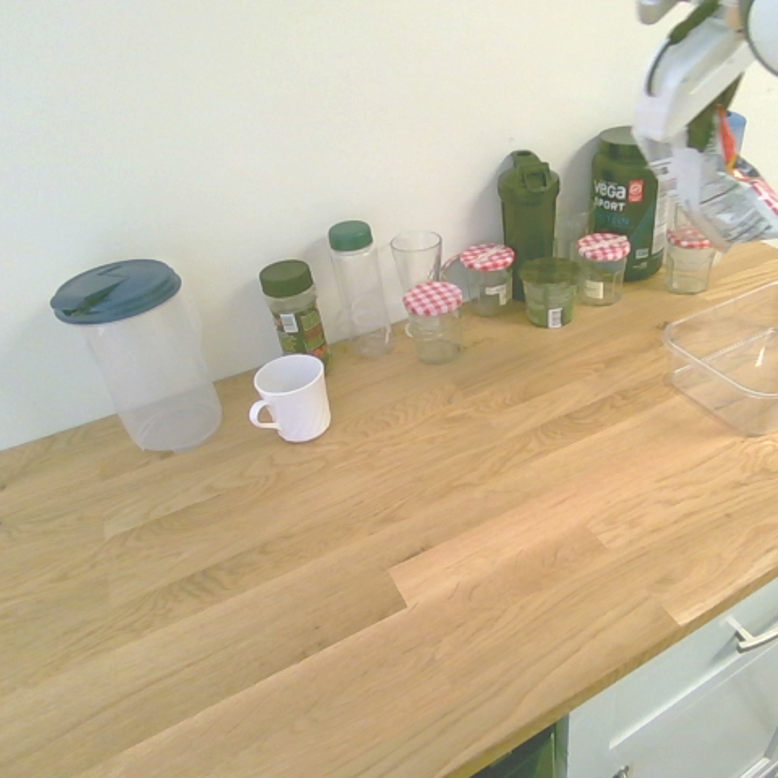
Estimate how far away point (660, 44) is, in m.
0.478
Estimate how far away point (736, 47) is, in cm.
51.0
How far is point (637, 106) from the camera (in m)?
0.517
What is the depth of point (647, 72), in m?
0.488
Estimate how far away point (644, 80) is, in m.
0.495
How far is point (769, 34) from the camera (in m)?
0.352
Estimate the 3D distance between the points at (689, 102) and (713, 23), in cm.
5.6
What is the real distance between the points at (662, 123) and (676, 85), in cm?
3.6
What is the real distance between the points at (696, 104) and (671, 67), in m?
0.058
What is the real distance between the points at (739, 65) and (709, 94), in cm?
3.8
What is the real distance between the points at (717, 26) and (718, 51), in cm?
1.6
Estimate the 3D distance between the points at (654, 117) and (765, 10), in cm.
16.9
